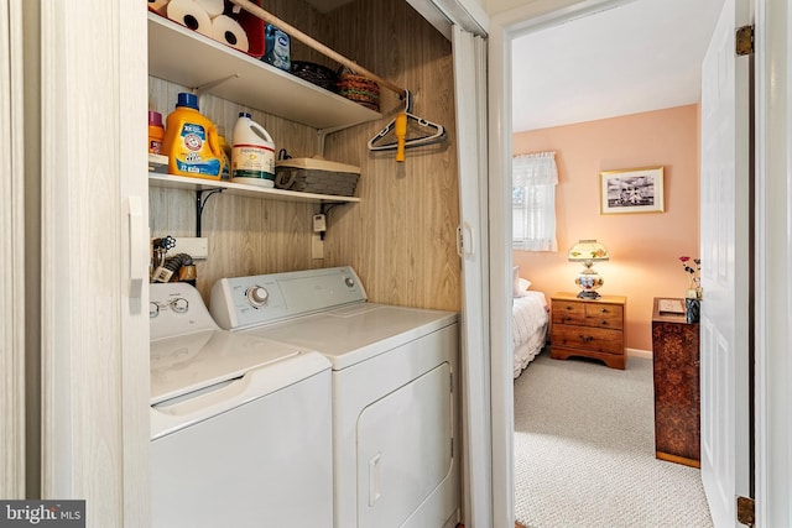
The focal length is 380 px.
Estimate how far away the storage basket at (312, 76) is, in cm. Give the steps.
Opposite edges: (291, 63), (337, 83)
Real size ≈ 21.6 cm
Size in pixels = √((337 - 291)² + (83 - 63)²) = 50 px
Distance from the camera = focal length · real size / size in pixels = 380 · 21.6 / 50 = 164.2 cm
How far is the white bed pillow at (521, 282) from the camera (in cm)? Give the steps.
Opposite edges: (518, 266), (518, 297)
Real size ≈ 35.3 cm
Size in pixels = 297 - 266 = 31 px
Distance from the camera = focal length · real size / size in pixels = 380 · 35.3 / 31 = 432.7 cm
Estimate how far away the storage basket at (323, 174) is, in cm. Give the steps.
Opposite edges: (275, 170), (359, 180)
Real size ≈ 36.5 cm
Size in pixels = √((359 - 275)² + (180 - 170)²) = 85 px
Distance from the camera = focal length · real size / size in pixels = 380 · 36.5 / 85 = 163.2 cm
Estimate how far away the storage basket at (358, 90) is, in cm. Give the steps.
Opposite edges: (338, 79), (380, 98)
Real size ≈ 21.1 cm
Size in pixels = √((380 - 338)² + (98 - 79)²) = 46 px
Distance from the camera = focal length · real size / size in pixels = 380 · 21.1 / 46 = 174.3 cm
